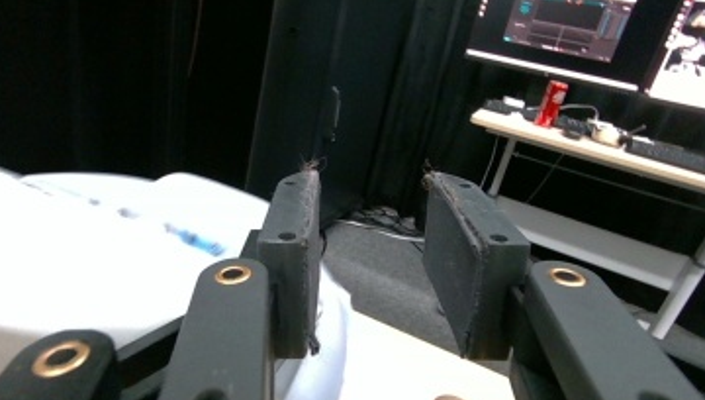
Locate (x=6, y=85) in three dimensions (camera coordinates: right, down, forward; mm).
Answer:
(-866, -287, 1024)

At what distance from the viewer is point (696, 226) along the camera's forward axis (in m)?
1.53

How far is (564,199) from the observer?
1.72 m

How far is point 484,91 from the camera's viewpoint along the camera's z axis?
1.83 meters

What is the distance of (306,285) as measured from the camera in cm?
7.9

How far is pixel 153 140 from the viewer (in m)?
1.44

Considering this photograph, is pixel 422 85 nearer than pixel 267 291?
No

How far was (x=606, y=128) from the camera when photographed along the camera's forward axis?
134.2cm

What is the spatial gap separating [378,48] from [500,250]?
174.4 centimetres

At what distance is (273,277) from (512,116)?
1.46m

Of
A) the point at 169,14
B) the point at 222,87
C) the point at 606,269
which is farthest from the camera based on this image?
the point at 606,269

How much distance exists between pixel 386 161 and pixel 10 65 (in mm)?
1538

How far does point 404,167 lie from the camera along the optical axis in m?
2.13

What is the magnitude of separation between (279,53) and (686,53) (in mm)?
1286

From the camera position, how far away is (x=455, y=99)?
1.91 meters

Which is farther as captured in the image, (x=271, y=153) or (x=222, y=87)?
(x=271, y=153)

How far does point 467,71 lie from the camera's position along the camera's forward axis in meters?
1.85

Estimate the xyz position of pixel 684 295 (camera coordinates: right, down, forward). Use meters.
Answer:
(1.166, 0.334, 1.532)

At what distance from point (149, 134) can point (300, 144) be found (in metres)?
0.53

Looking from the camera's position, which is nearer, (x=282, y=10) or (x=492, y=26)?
(x=282, y=10)

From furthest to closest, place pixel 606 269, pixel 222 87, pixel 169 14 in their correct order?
pixel 606 269
pixel 222 87
pixel 169 14

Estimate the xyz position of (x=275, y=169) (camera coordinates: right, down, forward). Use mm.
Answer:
(-286, -112, 1564)

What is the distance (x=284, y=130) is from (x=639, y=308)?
1626mm
